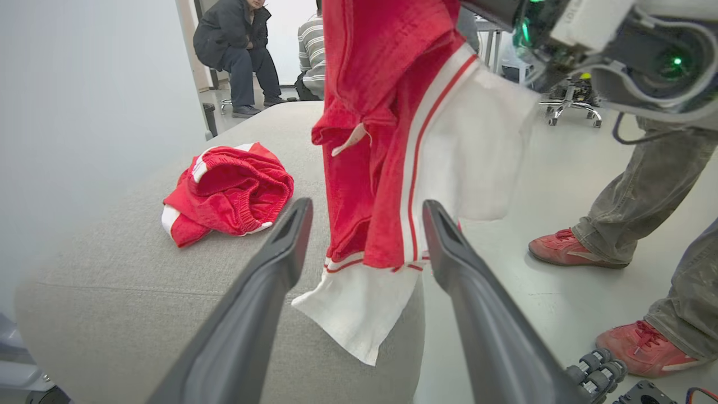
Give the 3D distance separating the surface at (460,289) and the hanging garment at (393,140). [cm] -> Around 10.7 cm
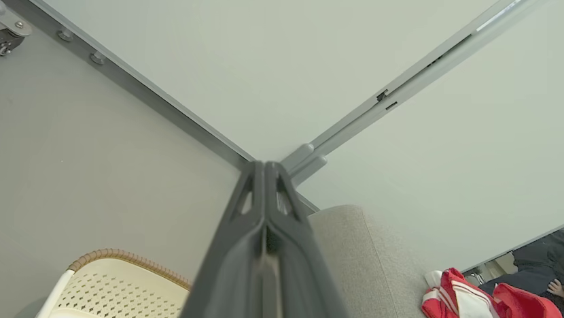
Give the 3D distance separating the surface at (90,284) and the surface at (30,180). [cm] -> Around 23.5 cm
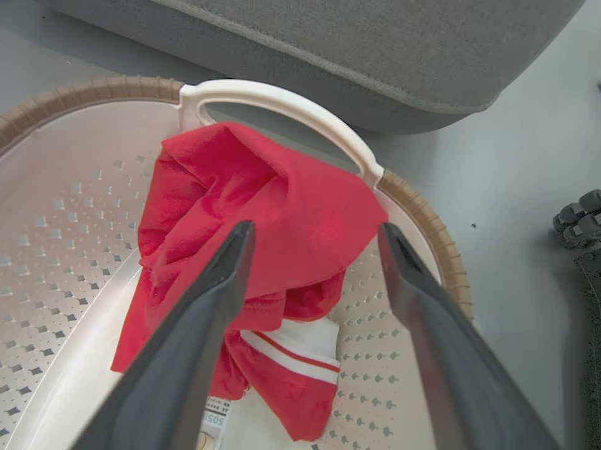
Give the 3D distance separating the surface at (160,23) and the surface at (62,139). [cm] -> Around 17.9 cm
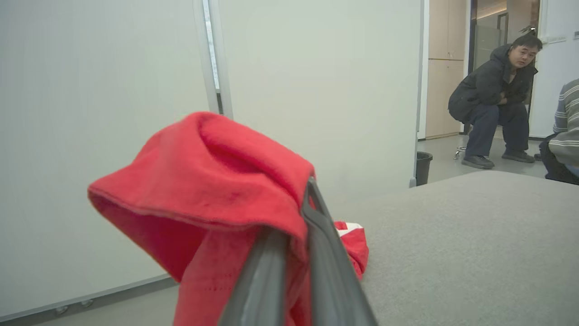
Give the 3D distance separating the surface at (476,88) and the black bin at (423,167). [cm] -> Around 134.3 cm
